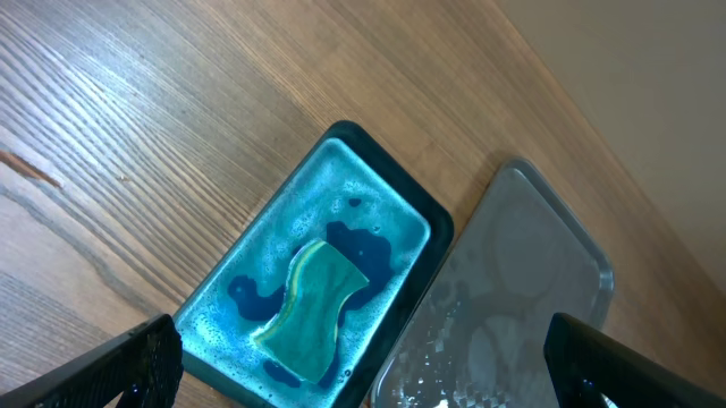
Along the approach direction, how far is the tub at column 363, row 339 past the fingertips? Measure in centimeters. 21.6
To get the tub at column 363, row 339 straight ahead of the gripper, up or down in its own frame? down
